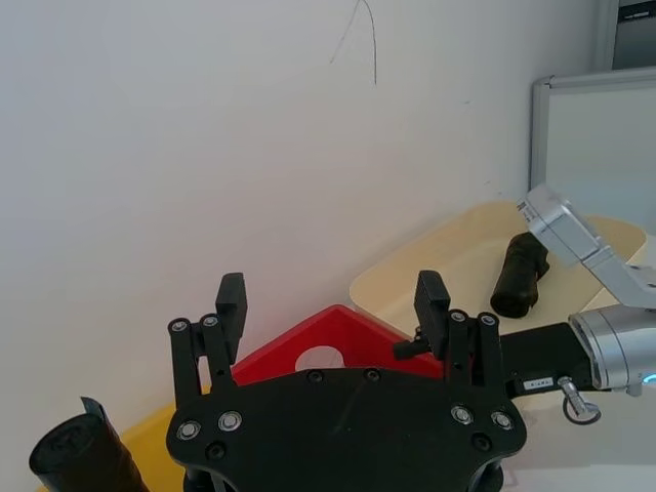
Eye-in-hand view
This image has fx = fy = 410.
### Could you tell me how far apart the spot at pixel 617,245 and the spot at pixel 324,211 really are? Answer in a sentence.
I get 387 mm.

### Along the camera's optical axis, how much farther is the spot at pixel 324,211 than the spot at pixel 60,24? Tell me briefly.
Approximately 226 mm.

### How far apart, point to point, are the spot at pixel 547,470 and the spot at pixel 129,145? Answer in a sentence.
My estimate is 499 mm.

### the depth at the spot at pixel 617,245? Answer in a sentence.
The camera is 518 mm from the spot at pixel 617,245.

